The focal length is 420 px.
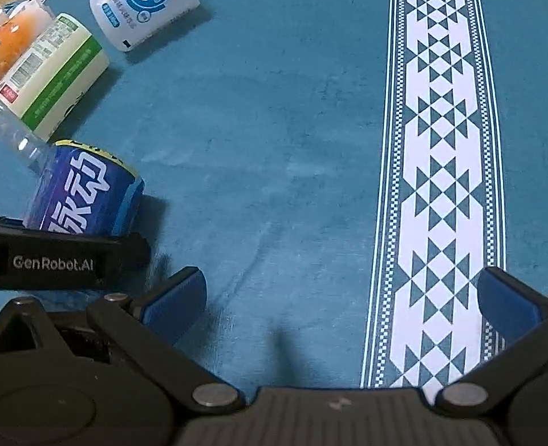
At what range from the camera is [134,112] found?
11.62 inches

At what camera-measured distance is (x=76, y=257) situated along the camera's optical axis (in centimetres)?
16.3

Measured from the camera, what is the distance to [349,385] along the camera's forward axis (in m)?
0.198

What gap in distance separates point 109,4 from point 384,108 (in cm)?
21.5

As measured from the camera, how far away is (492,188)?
0.214 m

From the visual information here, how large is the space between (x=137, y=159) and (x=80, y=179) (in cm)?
7.5

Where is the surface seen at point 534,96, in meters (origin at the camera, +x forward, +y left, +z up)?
(0.225, -0.164, 0.078)

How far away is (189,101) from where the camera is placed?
286 mm

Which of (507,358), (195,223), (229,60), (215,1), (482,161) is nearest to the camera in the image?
(507,358)

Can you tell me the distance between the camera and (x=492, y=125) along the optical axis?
0.226 meters

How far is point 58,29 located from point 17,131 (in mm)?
83

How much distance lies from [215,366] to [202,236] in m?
0.075

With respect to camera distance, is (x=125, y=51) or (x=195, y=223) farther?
(x=125, y=51)

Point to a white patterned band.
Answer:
[446,161]

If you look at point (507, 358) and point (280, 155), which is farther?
point (280, 155)

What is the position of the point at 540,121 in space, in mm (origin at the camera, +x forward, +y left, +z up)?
(219, -163, 60)

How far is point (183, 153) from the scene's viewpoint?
0.889 feet

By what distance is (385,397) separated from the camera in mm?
59
